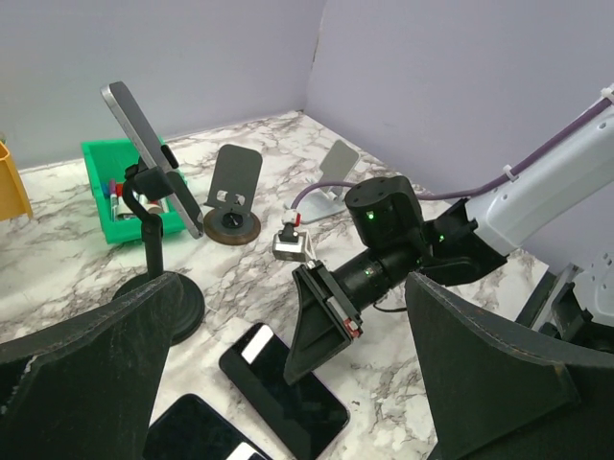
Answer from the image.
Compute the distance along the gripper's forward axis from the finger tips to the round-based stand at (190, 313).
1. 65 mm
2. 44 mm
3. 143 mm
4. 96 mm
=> 3
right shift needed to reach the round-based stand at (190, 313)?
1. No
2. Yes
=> 1
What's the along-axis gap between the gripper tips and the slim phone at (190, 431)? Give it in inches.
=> 0.2 in
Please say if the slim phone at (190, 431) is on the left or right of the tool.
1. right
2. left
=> 2
